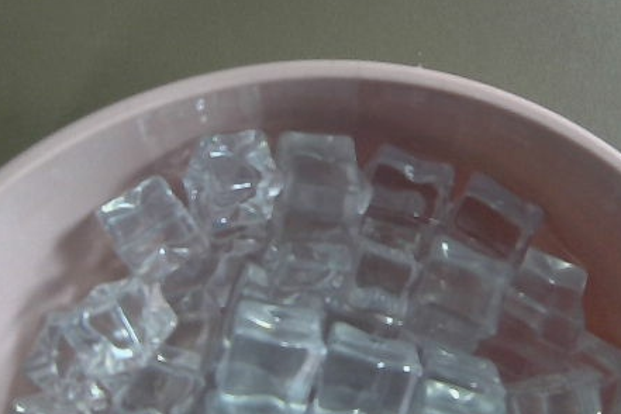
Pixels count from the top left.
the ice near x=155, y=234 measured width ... 2.1 cm.
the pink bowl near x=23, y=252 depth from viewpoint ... 15.2 cm.
